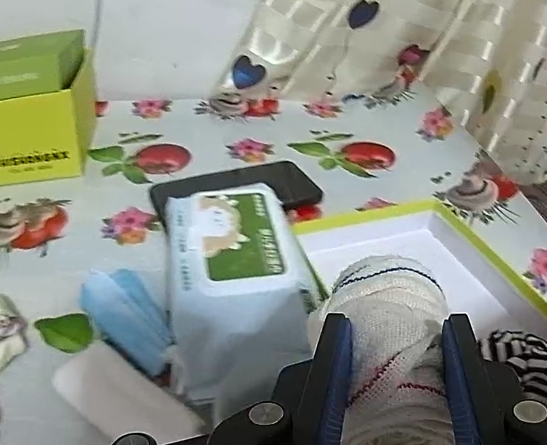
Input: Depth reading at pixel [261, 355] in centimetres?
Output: Roughly 24.4 centimeters.
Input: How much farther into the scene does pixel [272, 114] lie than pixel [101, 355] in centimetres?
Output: Roughly 35.1 centimeters.
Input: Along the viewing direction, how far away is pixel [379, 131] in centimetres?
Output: Roughly 58.2 centimeters.
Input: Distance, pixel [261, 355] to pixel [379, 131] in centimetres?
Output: Roughly 41.9 centimeters.
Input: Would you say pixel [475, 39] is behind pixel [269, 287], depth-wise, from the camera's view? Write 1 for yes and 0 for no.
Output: 1
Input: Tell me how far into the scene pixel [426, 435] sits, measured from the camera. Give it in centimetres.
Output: Roughly 10.2 centimeters.
